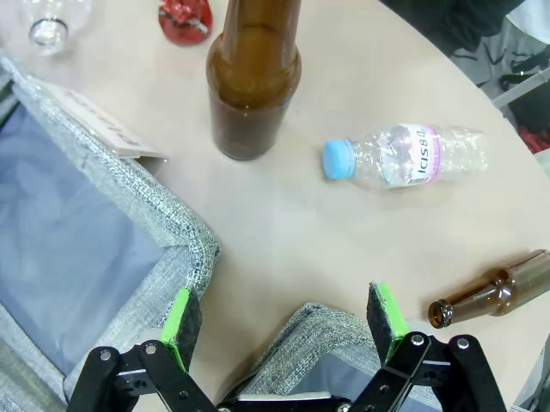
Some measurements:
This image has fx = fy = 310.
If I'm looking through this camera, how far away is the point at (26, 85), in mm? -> About 150 mm
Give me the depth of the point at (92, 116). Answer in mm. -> About 211 mm
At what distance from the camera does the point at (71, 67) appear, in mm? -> About 252 mm
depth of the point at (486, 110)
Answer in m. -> About 0.321 m
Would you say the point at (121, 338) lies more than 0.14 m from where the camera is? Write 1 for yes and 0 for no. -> 1
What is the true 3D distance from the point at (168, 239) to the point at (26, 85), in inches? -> About 6.2 in
